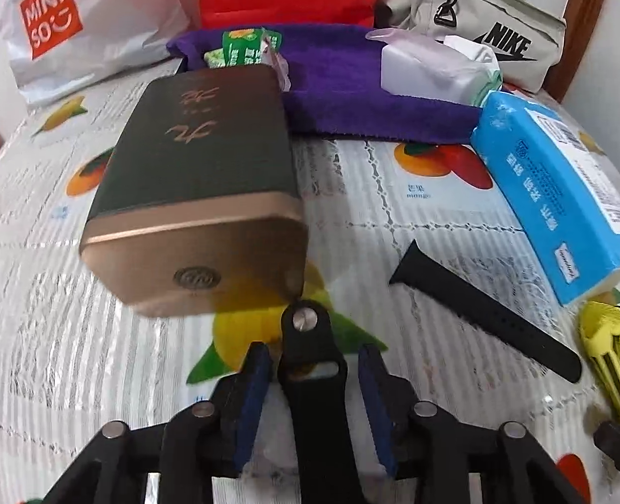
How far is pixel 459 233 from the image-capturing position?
0.561 feet

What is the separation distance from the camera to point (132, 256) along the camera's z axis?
8.9 cm

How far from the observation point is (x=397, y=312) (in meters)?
0.139

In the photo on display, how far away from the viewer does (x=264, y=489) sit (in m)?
0.091

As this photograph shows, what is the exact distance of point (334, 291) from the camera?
14.4cm

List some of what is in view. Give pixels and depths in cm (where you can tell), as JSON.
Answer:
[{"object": "fruit-print tablecloth", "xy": [368, 206], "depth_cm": 17.6}, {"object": "white Miniso plastic bag", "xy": [64, 22]}]

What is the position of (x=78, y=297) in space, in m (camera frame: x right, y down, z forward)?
(-0.125, 0.022, 0.129)

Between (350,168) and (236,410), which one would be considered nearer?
(236,410)

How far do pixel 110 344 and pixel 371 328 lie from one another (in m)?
0.124

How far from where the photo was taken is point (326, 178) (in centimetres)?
18.6

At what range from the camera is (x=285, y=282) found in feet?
0.394

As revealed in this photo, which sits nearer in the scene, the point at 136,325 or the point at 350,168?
the point at 136,325

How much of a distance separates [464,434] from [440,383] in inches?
2.42

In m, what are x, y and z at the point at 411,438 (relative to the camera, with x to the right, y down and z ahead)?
(0.026, 0.047, 0.064)

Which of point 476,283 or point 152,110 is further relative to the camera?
point 476,283

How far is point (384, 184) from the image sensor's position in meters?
0.188

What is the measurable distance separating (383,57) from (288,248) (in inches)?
8.90

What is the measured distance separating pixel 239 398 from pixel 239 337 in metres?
0.049
